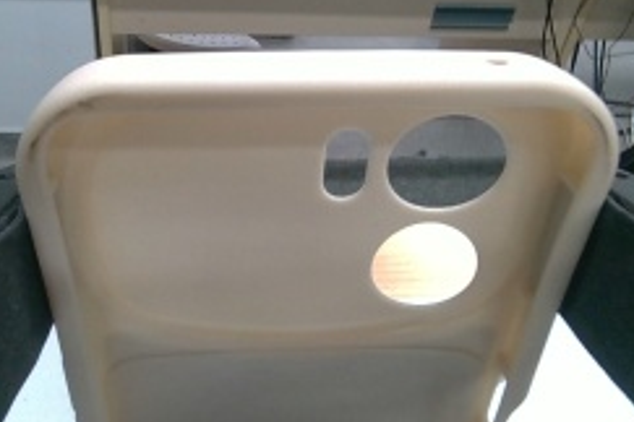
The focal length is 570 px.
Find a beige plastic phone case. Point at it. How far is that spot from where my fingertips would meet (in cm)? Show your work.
Where the fingertips would meet: at (296, 182), depth ≈ 11.2 cm
Beige plastic phone case: at (259, 352), depth ≈ 9.0 cm
Forward = object depth − fingertip depth = 9.0 − 11.2 = -2.2 cm
Right of the fingertips ≈ -0.8 cm
Down from the fingertips ≈ 2.6 cm
Total distance = √(forward² + right² + down²) = √((-2.2)² + (-0.8)² + 2.6²) = 3.5 cm
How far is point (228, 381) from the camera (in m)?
0.093
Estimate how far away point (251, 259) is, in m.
0.083
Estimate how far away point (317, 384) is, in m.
0.094
